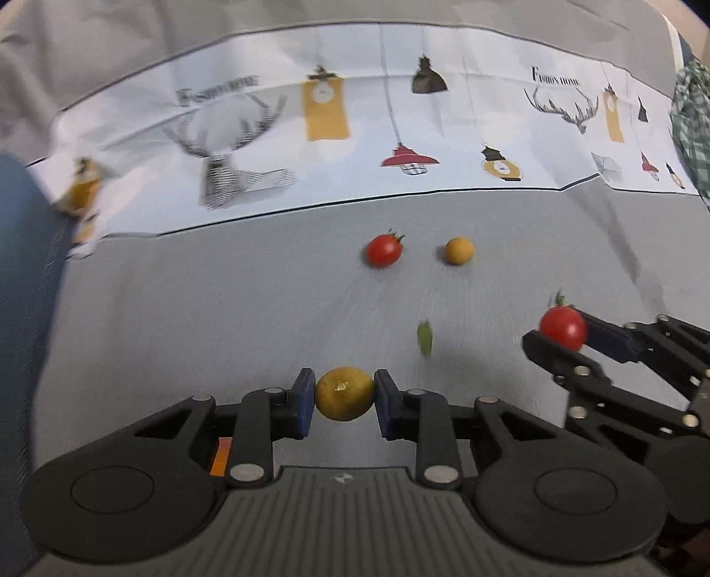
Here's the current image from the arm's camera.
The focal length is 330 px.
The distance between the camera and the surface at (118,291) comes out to 296 millimeters.
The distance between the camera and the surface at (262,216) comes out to 359 millimeters.
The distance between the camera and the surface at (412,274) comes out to 315 millimeters.
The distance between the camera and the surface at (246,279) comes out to 313 millimeters.
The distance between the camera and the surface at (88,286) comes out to 293 millimeters.
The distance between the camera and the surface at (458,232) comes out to 345 millimeters.
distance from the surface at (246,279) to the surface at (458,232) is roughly 230 millimeters
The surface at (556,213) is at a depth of 364 millimeters.
